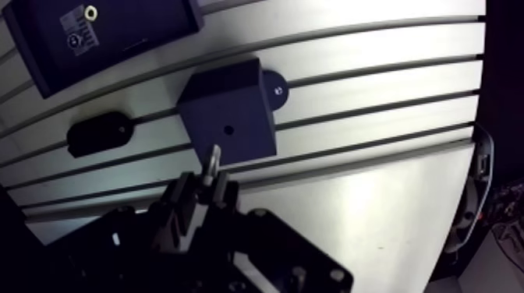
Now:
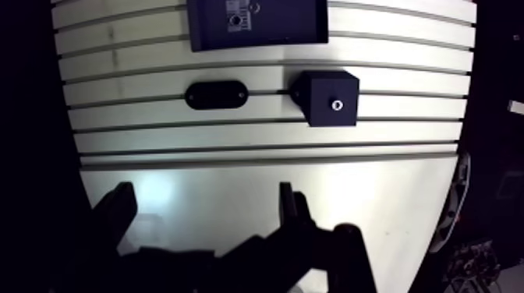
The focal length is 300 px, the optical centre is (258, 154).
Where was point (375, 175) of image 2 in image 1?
[347, 190]
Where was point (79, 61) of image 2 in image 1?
out of view
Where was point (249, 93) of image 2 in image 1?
[134, 123]
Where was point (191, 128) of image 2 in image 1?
[95, 172]
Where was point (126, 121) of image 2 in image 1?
[38, 174]
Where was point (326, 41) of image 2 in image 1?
[196, 29]
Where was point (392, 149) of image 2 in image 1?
[368, 151]
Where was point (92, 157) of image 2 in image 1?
[30, 208]
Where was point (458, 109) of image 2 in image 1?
[469, 77]
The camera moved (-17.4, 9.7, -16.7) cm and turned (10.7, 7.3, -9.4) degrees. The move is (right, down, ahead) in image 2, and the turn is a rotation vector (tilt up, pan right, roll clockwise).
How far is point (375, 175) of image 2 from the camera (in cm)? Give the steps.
Match in image 1: (347, 190)
Lens distortion: too large to triangulate
Estimated depth ≈ 55.7 cm
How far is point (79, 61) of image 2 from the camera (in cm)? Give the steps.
Match in image 1: out of view, so can't triangulate
Estimated depth ≈ 44.7 cm
